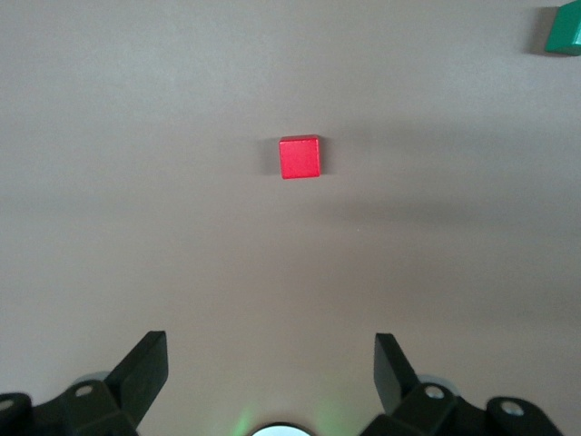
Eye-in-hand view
- Is the spot at [226, 191] more remote from the camera than the spot at [93, 381]? True or false?
- True
- I'd like the distance from the camera to the spot at [179, 285]. Measure in cm. Round it. Tell me briefly.
- In camera coordinates, the spot at [179, 285] has a depth of 57cm.
- How far back from the lens is the spot at [525, 341]? Measure in cm. Round it. Tell me briefly.
- The estimated depth of the spot at [525, 341] from the camera is 59cm.
- Please verify whether the lens is less than 20cm from the spot at [145, 161]. True or false?
- False
- Measure how far the spot at [179, 285] and the spot at [525, 341] are from each other. Measure in cm. Round it. Tell me briefly.
- The actual distance between the spot at [179, 285] and the spot at [525, 341] is close to 59cm.
